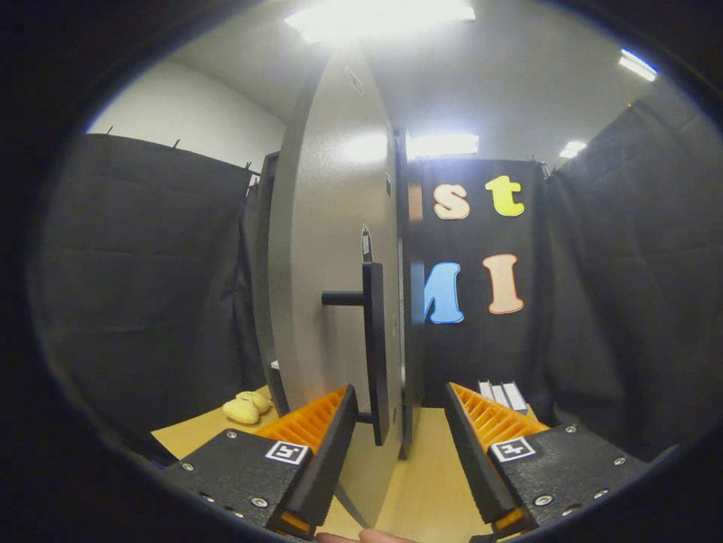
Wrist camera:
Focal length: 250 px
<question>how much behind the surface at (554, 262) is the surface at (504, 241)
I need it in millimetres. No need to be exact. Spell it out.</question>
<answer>one hundred forty-seven millimetres</answer>
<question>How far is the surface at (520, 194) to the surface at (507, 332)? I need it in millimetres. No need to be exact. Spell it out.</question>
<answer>seven hundred seventy-eight millimetres</answer>
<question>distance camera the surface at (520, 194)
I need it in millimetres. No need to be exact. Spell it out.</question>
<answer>nine hundred eighty-six millimetres</answer>
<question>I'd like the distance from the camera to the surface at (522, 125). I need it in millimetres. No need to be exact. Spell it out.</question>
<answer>one thousand six hundred ninety-five millimetres</answer>
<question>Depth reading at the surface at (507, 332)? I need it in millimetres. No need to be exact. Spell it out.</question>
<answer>nine hundred twenty millimetres</answer>
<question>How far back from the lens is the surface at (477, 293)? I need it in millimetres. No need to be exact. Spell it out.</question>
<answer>one thousand three millimetres</answer>
